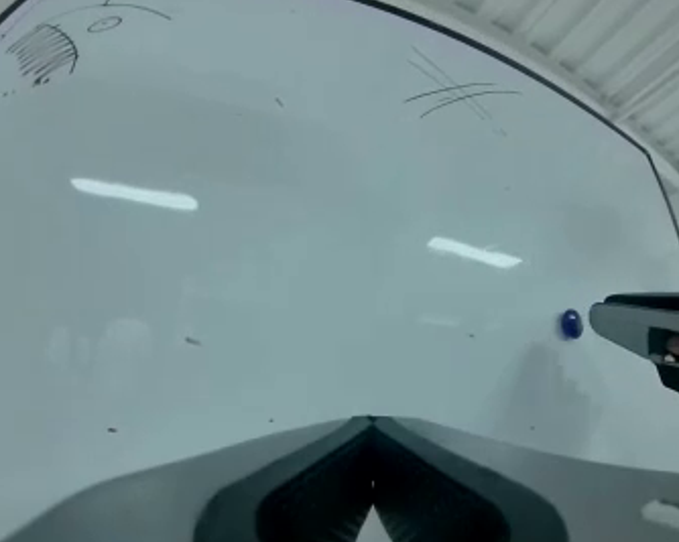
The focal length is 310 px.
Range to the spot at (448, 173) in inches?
10.8
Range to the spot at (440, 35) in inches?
14.5
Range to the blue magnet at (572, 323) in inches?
9.6
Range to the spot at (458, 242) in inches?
9.8
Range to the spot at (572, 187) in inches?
13.1
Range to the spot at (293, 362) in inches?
7.4
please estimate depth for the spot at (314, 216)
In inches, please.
8.8
